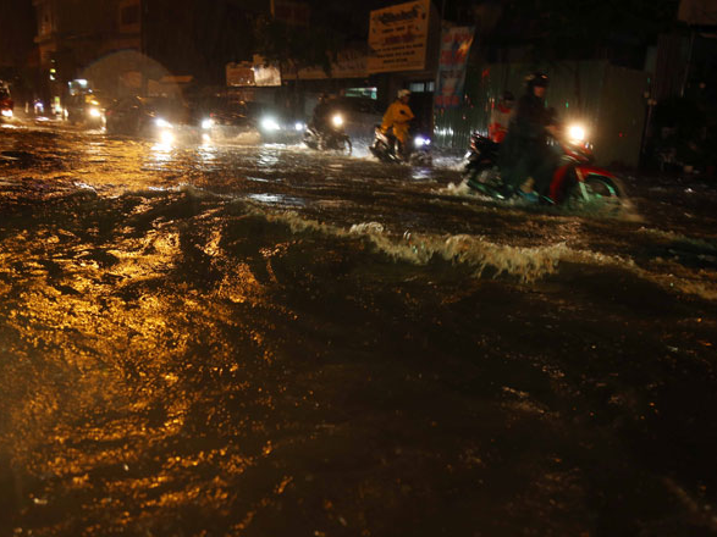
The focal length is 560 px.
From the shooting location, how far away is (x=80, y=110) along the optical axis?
28689 mm

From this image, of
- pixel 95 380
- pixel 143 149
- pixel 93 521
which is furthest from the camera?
pixel 143 149

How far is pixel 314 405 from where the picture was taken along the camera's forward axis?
8.02 feet

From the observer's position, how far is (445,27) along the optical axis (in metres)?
18.3

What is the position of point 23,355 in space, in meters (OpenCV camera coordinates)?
(-1.66, 0.43, 2.80)

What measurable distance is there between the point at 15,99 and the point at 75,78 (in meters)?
14.2

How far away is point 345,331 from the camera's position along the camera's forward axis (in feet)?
10.8

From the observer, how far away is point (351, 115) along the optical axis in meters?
18.1

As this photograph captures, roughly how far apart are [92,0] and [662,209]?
57.7 m

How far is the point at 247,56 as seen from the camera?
108 ft

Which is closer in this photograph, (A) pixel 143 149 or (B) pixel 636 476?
(B) pixel 636 476

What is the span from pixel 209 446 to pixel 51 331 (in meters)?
1.50

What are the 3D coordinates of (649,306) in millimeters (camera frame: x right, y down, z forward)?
(2061, 273, 3944)

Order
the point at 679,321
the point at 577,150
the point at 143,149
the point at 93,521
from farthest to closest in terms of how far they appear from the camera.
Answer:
the point at 143,149, the point at 577,150, the point at 679,321, the point at 93,521

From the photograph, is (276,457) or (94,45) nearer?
(276,457)

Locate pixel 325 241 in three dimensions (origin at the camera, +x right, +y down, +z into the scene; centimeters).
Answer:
(-32, -27, 549)

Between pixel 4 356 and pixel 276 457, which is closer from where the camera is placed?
pixel 276 457

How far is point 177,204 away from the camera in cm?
702

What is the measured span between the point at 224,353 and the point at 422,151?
12141 mm

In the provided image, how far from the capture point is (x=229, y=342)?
3.08 metres

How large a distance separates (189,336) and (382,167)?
10536 mm

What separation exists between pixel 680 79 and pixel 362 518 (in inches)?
675

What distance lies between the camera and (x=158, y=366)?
9.11ft
